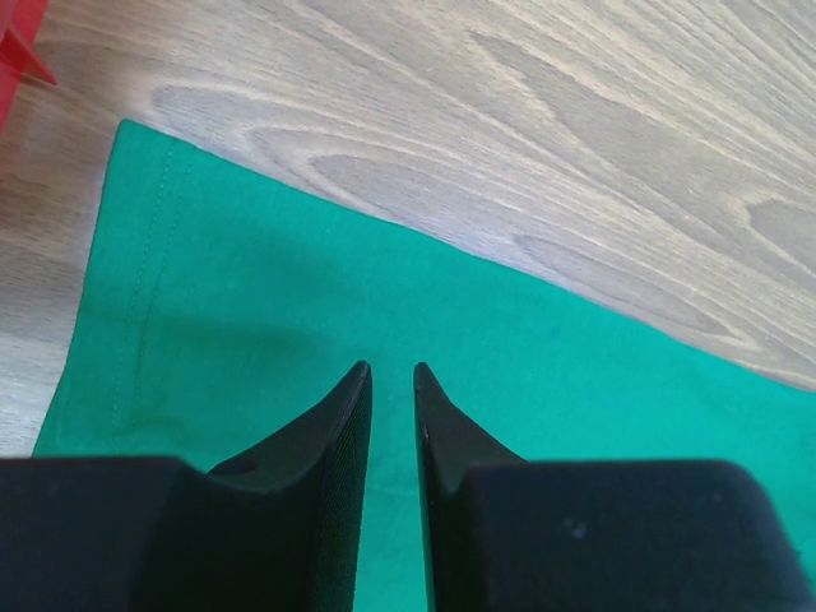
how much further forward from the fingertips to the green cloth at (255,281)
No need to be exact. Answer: The green cloth at (255,281): 46 mm.
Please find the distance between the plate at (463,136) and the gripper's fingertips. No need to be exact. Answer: This image doesn't seem to have a plate in it.
